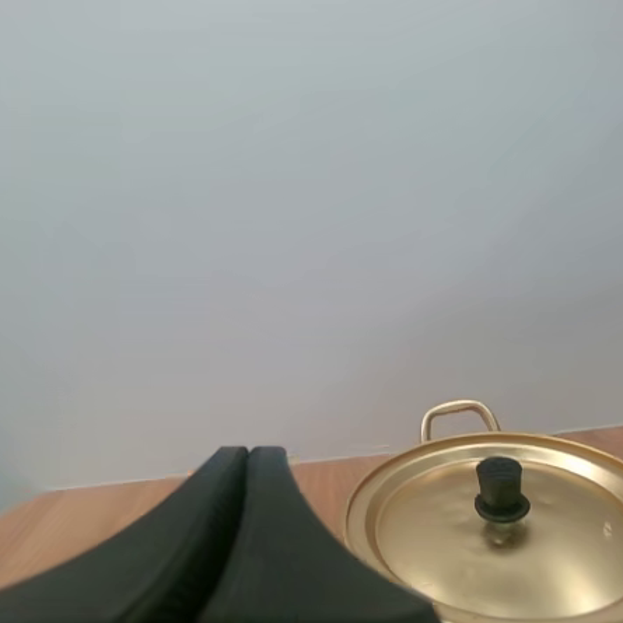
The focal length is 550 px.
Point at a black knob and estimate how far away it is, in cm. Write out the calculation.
Position in the image: (500, 503)
Edge pixels: (502, 457), (502, 522)
Apparent size = 522 - 457 = 65 px
True size ≈ 3.3 cm
Depth = focal length * true size / apparent size = 550 * 3.3 / 65 = 27.9 cm
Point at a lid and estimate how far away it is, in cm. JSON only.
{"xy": [546, 538], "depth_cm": 26.5}
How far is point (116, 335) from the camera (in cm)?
49.1
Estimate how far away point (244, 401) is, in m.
0.506
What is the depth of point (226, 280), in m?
0.470
